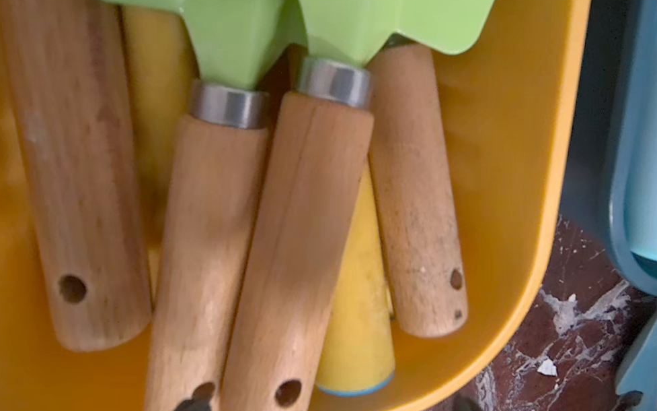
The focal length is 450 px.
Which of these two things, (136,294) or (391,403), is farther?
(391,403)

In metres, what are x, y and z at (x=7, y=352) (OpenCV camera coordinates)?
(-0.084, 0.035, 0.122)

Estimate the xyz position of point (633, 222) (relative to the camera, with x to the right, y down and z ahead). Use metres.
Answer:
(0.111, 0.005, 0.166)

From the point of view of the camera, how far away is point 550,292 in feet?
0.817

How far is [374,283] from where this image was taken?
12.8 centimetres

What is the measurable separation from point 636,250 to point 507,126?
0.074 m

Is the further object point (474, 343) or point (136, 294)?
point (474, 343)

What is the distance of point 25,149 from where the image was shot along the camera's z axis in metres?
0.094

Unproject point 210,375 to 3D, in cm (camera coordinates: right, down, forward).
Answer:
(-3.0, 4.0, 11.8)

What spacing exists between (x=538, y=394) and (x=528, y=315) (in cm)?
5.8

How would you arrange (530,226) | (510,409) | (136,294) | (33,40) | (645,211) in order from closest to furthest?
(33,40), (136,294), (530,226), (645,211), (510,409)

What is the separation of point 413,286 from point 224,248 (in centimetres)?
5.5

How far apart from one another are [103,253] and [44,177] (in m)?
0.020

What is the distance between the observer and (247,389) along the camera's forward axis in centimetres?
11.2

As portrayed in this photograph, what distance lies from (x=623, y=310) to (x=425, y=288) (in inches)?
8.25

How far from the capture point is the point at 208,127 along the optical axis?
100mm

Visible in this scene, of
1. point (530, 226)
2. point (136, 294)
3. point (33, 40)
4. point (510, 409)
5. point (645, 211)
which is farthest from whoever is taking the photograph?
point (510, 409)

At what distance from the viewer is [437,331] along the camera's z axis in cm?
13.4

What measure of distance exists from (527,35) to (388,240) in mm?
67

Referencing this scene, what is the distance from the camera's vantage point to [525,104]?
13.0cm

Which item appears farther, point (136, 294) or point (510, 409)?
point (510, 409)

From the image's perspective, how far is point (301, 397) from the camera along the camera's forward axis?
0.115m

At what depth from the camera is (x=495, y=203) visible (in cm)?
14.6
